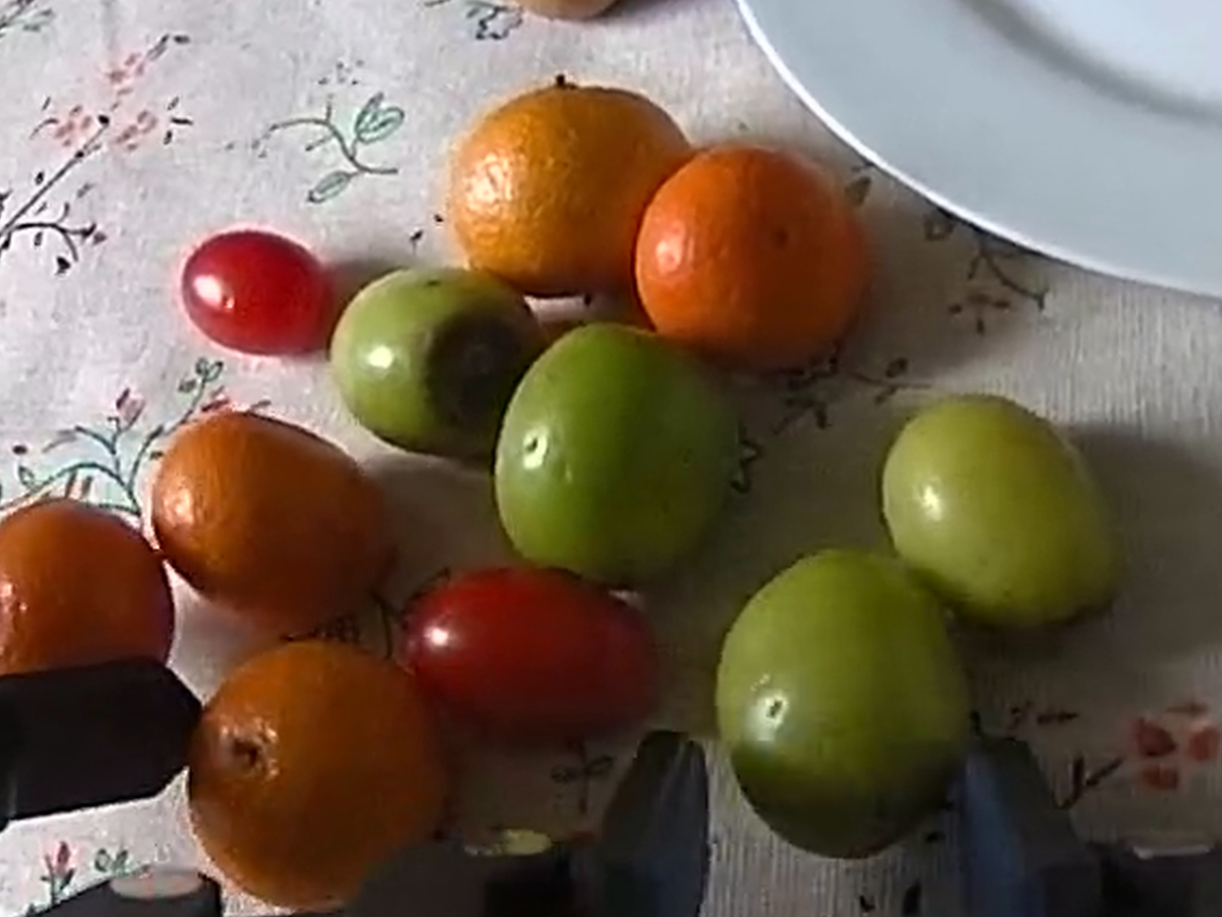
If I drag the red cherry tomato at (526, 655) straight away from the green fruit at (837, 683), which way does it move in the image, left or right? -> left
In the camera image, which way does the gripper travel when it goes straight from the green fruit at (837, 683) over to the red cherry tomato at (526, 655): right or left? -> left
